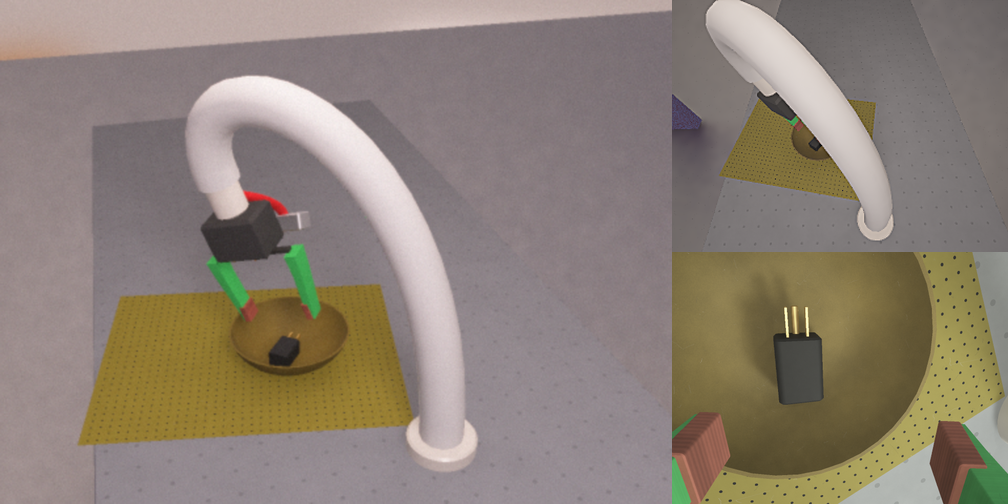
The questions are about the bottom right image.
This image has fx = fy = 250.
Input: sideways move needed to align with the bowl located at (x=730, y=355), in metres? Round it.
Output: Left: 0.08 metres
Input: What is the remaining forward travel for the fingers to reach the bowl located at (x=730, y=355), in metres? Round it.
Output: Around 0.07 metres
